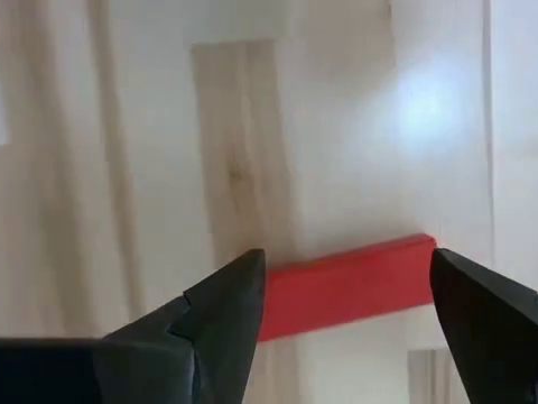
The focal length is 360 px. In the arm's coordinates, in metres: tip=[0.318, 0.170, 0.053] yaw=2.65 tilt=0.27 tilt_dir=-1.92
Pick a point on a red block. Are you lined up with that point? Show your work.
Red block: pixel (367, 282)
Where the gripper would land: (345, 234)
Offset right in the image ~ 0.009 m
Offset up in the image ~ -0.018 m
Image right, in the arm's axes = (cos(yaw), sin(yaw)) = (cos(2.65), sin(2.65)) = (-0.882, 0.472)
Image up, in the arm's axes = (-sin(yaw), cos(yaw)) = (-0.472, -0.882)
Move = offset right * image right + offset up * image up = 0.009 * (-0.882, 0.472) + (-0.018) * (-0.472, -0.882) = (0.001, 0.020) m
New position = tip + move = (0.318, 0.170) + (0.001, 0.020) = (0.319, 0.190) m
Length of the move = sqrt(0.001**2 + 0.020**2) = 0.02002 m
Lined up (within 0.02 m)? 0.02002 >= 0.02, so no
